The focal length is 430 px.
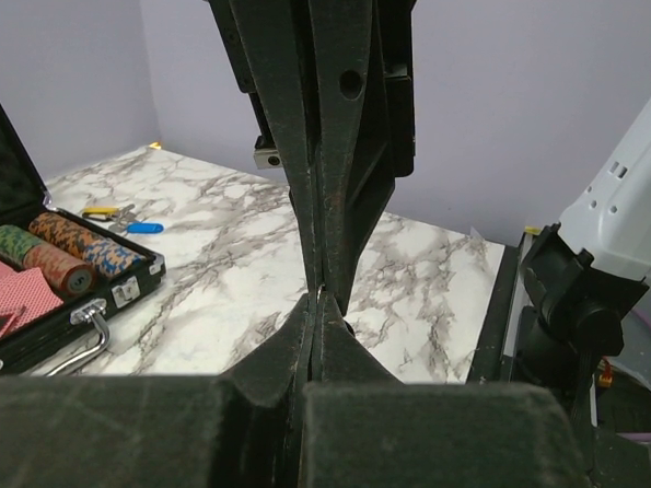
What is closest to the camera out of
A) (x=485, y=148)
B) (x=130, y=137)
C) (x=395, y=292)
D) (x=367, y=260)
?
(x=395, y=292)

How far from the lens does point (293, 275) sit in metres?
0.535

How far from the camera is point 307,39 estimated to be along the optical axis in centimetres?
14.5

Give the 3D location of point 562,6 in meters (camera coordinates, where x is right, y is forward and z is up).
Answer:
(0.288, 0.513, 0.289)

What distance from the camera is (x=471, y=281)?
1.793 ft

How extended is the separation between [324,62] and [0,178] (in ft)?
1.852

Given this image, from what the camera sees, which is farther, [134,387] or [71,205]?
[71,205]

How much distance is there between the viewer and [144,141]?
88.6cm

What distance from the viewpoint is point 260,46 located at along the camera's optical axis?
0.142 m

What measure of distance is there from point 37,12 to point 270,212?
1.465ft

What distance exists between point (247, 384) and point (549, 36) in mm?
616

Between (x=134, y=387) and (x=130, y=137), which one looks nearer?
(x=134, y=387)

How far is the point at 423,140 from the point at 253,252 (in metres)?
0.317

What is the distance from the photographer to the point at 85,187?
70.3 cm

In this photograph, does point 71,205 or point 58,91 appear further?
point 58,91

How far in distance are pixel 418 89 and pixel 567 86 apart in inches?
7.79

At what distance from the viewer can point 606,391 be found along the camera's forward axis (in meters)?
0.409

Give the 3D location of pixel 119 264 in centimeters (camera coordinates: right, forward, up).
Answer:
(-21.8, 45.7, -2.2)

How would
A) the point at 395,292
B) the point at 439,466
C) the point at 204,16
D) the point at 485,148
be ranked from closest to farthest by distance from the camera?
the point at 439,466 < the point at 395,292 < the point at 485,148 < the point at 204,16

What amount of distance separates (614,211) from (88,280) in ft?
1.620

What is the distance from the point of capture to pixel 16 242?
47.6 cm

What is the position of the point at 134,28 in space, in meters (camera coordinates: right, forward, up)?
(-0.347, 0.786, 0.389)

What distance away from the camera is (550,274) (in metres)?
0.343
